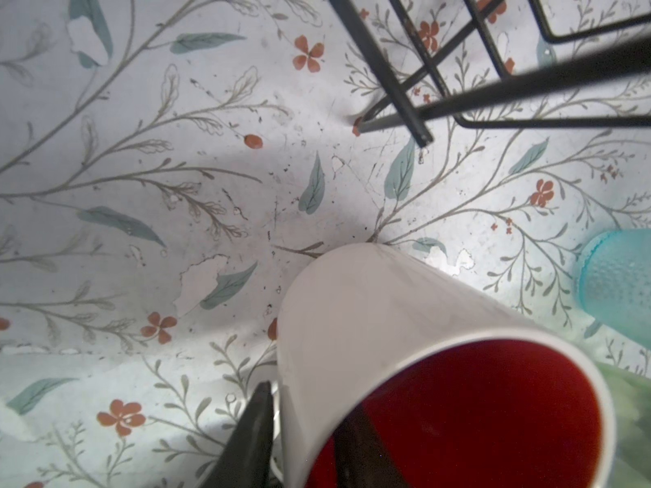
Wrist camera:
Depth to the point at (x=54, y=45), please. I need it in inches. Roughly is fine. Digits only.
4
Between the point at (x=128, y=35) and the point at (x=54, y=282), what's the distance in inches? Roughly is fine. Digits only.
4
how far away is the point at (x=12, y=88) from the camera in this shot
I need it in inches. Roughly is fine. Digits only.
4
From where the camera sits, does the point at (x=54, y=282) lie nearer than the point at (x=623, y=88)?
Yes
what is distance of the point at (x=16, y=201) to the camera
I need it in inches. Roughly is fine. Digits only.
4
If you stretched a string from the point at (x=54, y=45) straight to the point at (x=94, y=299), how long would it be in inches? Roughly is fine. Digits only.
4
What distance separates the point at (x=12, y=88) from the point at (x=623, y=88) in inches? Roughly is fine. Digits only.
11
In this picture, how far from the camera is the point at (x=128, y=35) in inches? Roughly is fine. Digits only.
4
